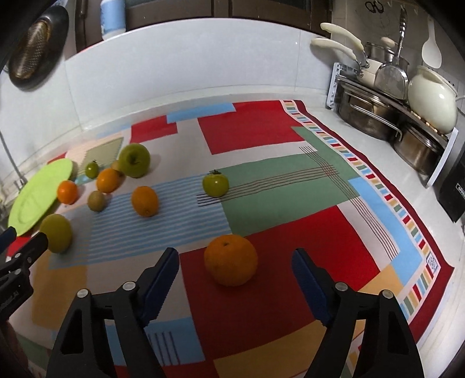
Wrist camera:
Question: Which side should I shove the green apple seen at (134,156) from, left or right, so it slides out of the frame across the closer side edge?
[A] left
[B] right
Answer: B

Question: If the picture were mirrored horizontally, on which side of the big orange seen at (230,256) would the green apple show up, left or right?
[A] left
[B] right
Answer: B

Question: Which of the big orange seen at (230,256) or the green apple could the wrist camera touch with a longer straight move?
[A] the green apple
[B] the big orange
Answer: A

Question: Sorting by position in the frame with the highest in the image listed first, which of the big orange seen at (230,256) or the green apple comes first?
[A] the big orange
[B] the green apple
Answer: B

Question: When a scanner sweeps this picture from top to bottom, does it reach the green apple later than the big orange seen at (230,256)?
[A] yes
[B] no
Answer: B

